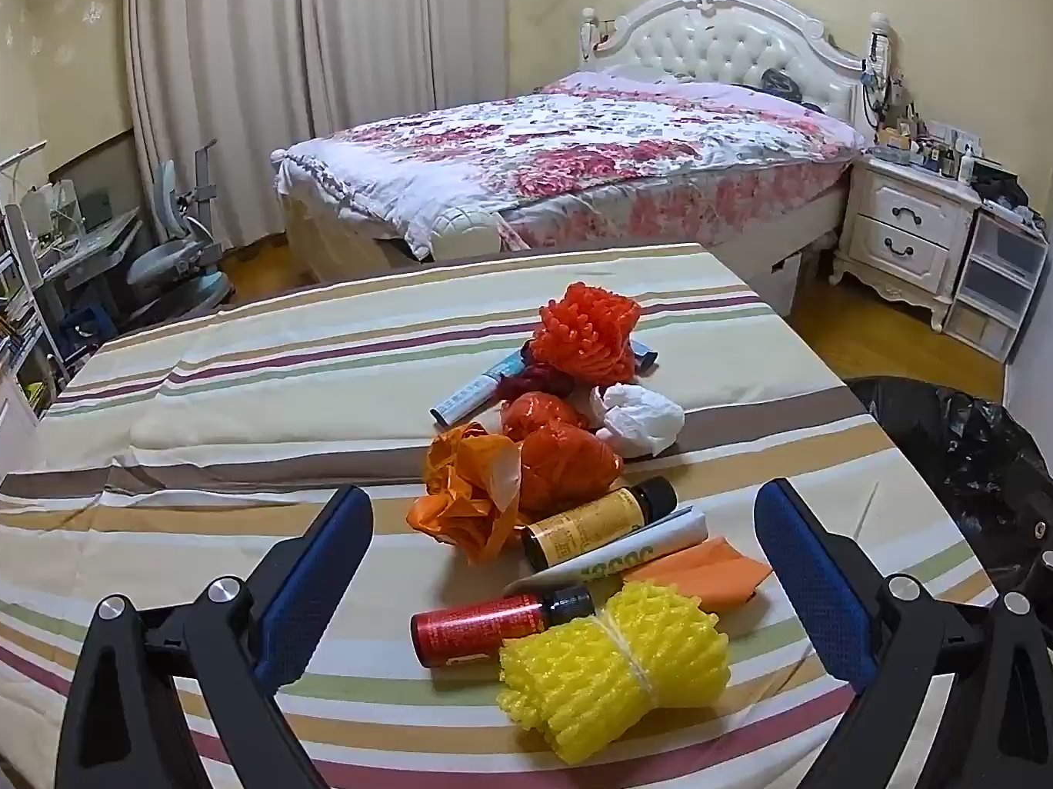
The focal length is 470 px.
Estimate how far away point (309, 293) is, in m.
0.438
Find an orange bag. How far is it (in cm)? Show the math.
Position in the image: (582, 336)
Opposite edges: (575, 377), (604, 290)
Span in pixels = sqrt((604 - 575)^2 + (377 - 290)^2) = 92 px
Physical span: about 5.2 cm
Distance = focal length * physical span / span in pixels = 470 * 5.2 / 92 = 26.6 cm
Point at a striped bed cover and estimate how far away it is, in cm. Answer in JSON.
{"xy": [198, 444], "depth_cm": 25.9}
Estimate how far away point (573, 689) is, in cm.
11.5
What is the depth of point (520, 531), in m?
0.201
